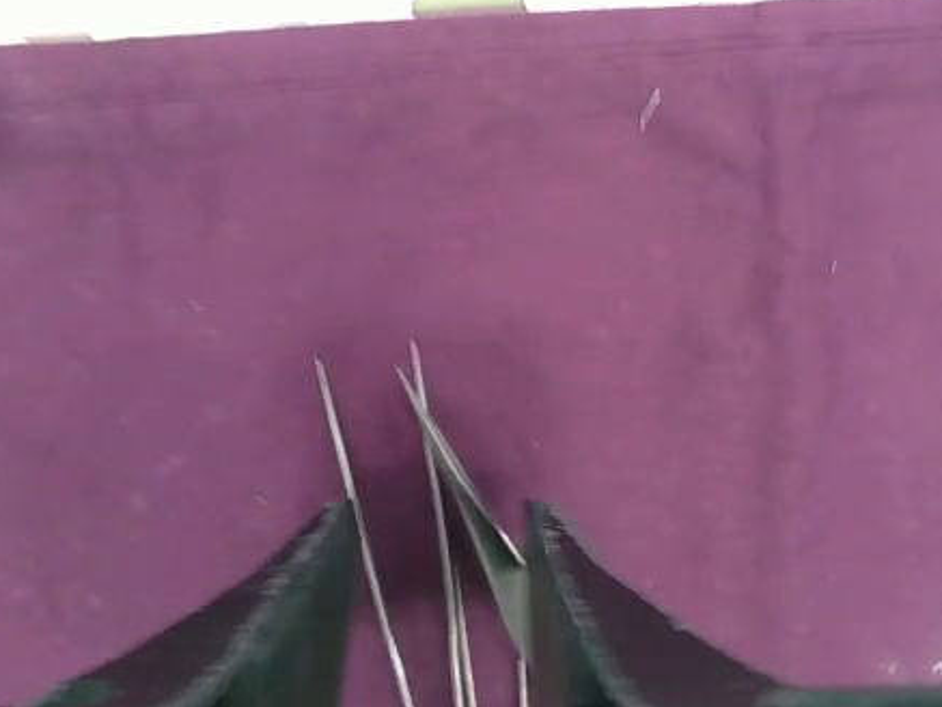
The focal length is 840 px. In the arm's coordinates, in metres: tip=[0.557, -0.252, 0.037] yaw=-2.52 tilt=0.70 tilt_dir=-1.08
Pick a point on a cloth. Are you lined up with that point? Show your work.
Cloth: at (749, 320)
Spot straight below the gripper: (436, 488)
Offset right in the picture ≈ 0.061 m
Offset up in the picture ≈ 0.032 m
Picture right, in the arm's axes = (cos(yaw), sin(yaw)) = (cos(-2.52), sin(-2.52)) = (-0.813, -0.582)
Picture up, in the arm's axes = (-sin(yaw), cos(yaw)) = (0.582, -0.813)
Move = offset right × picture right + offset up × picture up = 0.061 × (-0.813, -0.582) + 0.032 × (0.582, -0.813) = (-0.031, -0.062) m
Target = tip + move = (0.557, -0.252) + (-0.031, -0.062) = (0.526, -0.314) m
Length of the move = √((-0.031)² + (-0.062)²) = 0.069 m
Lined up (within 0.02 m)? 0.069 ≥ 0.02, so no
